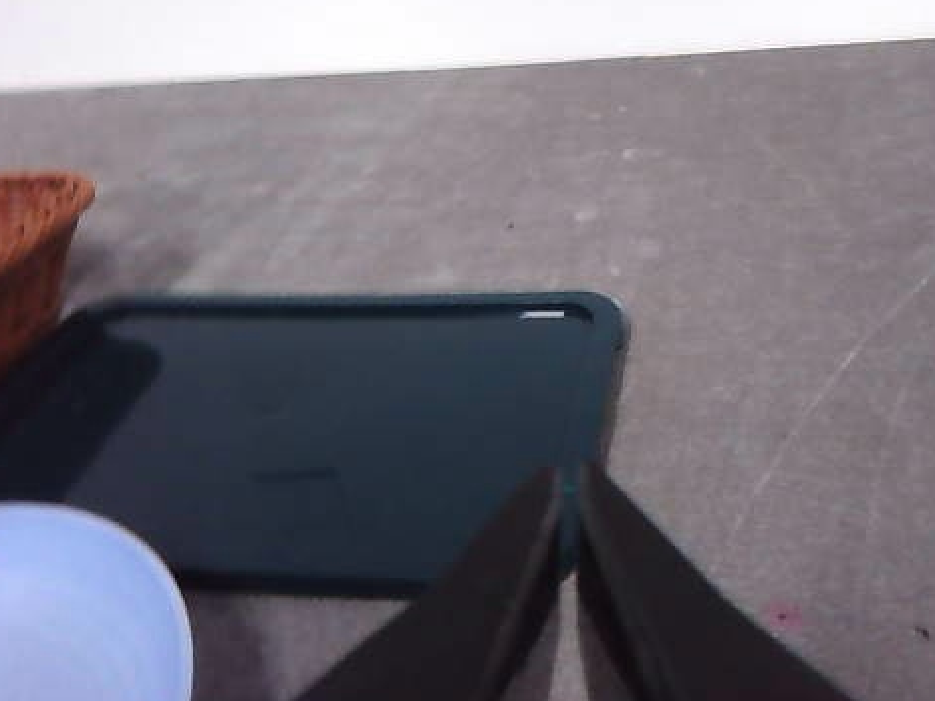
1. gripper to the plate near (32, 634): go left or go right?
Hmm, left.
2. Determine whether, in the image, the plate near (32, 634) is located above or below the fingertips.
The plate near (32, 634) appears below the fingertips in the image.
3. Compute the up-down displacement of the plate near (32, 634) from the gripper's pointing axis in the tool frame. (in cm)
Just 13.4 cm down.
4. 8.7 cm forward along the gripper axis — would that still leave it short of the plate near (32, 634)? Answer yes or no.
Yes
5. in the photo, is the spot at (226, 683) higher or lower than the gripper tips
In the photo, the spot at (226, 683) appears lower than the gripper tips.
